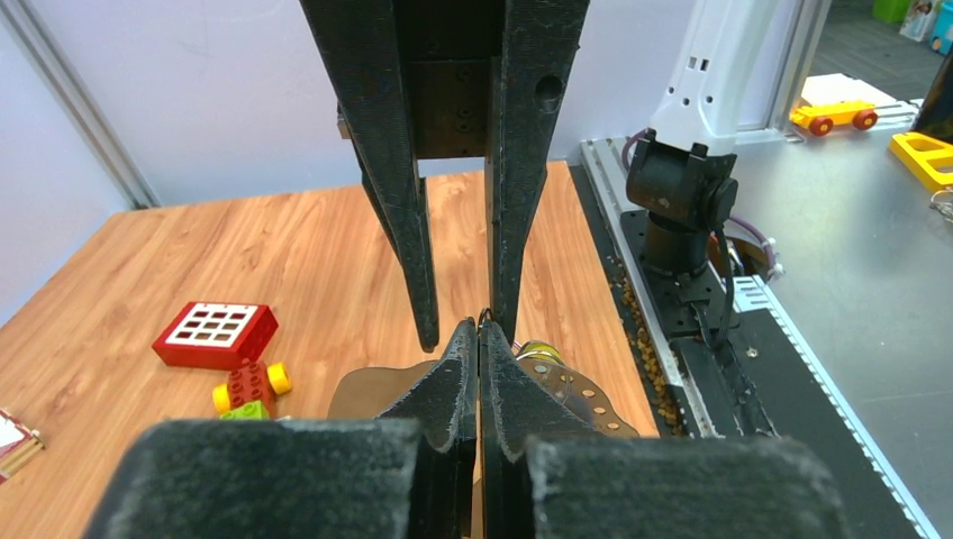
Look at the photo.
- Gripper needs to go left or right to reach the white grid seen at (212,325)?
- Left.
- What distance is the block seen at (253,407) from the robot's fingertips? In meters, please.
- 0.304 meters.
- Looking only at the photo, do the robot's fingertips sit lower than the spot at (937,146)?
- Yes.
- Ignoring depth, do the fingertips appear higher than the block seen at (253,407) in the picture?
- Yes.
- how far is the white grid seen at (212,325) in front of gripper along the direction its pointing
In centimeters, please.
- 18.4 centimeters.
